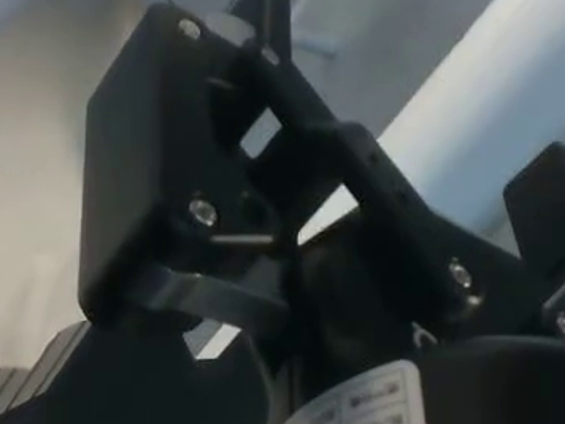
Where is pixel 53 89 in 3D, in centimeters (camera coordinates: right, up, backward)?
(-15.7, 8.4, -66.3)

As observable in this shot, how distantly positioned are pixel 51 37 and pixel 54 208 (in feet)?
0.75

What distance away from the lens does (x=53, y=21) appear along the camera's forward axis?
604mm

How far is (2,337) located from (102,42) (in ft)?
1.30

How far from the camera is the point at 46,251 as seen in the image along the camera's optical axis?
2.839 feet

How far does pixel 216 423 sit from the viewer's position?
1177 mm

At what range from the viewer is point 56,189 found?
2.576 feet

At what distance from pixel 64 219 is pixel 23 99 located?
0.21m

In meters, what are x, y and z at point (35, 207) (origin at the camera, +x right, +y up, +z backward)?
(-0.200, 0.004, -0.783)

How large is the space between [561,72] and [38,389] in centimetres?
89.4

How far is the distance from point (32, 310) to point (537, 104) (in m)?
0.62

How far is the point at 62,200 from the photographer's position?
807 mm

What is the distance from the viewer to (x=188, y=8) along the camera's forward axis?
0.55 meters

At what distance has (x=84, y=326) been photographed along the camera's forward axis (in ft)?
3.70

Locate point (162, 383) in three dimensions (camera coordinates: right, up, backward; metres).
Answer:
(-0.149, -0.213, -1.196)

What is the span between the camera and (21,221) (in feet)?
2.59

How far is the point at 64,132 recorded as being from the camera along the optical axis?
0.72 metres
